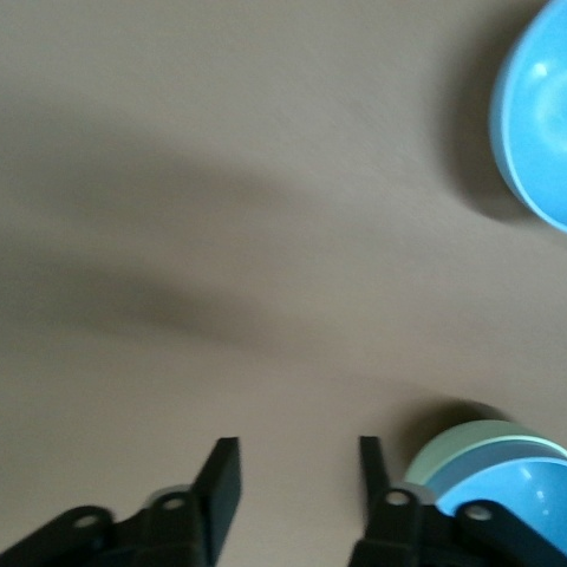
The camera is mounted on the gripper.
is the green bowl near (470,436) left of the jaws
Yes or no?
No.

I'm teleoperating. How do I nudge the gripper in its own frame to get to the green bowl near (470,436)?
Right 10.5 centimetres, down 4.9 centimetres, forward 13.8 centimetres.

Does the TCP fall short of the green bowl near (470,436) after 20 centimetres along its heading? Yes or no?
No.

